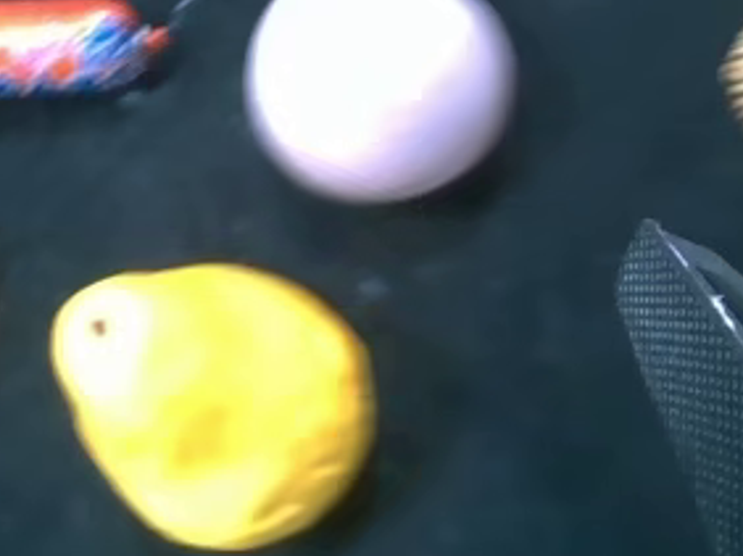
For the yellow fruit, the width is 6.9cm.
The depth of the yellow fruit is 17.6cm.
